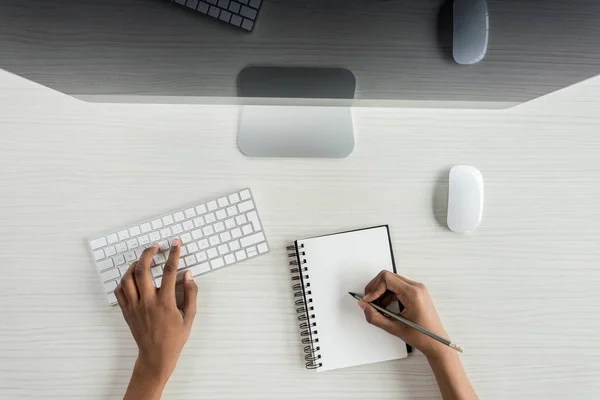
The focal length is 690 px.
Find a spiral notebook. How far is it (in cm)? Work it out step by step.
Location: (333, 300)
Opposite edges: (338, 233), (344, 367)
Size in the image = √((344 − 338)² + (367 − 233)²) = 134 px
Real size ≈ 22.3 cm
Depth = focal length × real size ÷ size in the image = 690 × 22.3 ÷ 134 = 114.8 cm
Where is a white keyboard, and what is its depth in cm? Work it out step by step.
Location: (195, 233)
Opposite edges: (97, 261), (259, 221)
Size in the image = √((259 − 97)² + (261 − 221)²) = 167 px
Real size ≈ 27.6 cm
Depth = focal length × real size ÷ size in the image = 690 × 27.6 ÷ 167 = 114.0 cm
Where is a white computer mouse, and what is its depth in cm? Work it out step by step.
Location: (465, 199)
Opposite edges: (463, 232), (466, 165)
Size in the image = √((466 − 463)² + (232 − 165)²) = 67 px
Real size ≈ 11.3 cm
Depth = focal length × real size ÷ size in the image = 690 × 11.3 ÷ 67 = 116.4 cm
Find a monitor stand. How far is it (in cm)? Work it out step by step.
Location: (295, 118)
Opposite edges: (241, 110), (351, 115)
Size in the image = √((351 − 241)² + (115 − 110)²) = 110 px
Real size ≈ 17.9 cm
Depth = focal length × real size ÷ size in the image = 690 × 17.9 ÷ 110 = 112.3 cm
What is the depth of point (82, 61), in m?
0.91
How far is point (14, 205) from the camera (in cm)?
113.3
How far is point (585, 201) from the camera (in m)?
1.20
